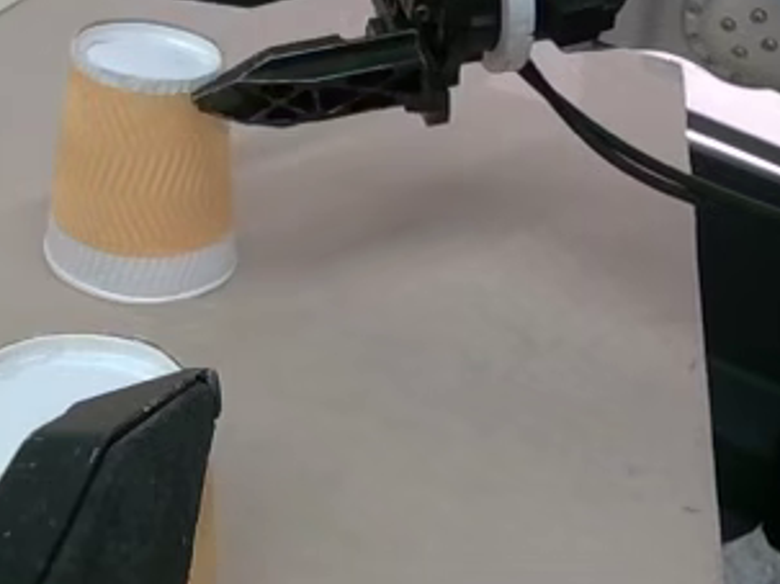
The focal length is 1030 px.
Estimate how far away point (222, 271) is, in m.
0.385
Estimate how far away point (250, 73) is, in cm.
34.9
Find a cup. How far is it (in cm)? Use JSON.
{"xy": [140, 230], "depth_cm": 36.7}
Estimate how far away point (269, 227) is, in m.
0.421
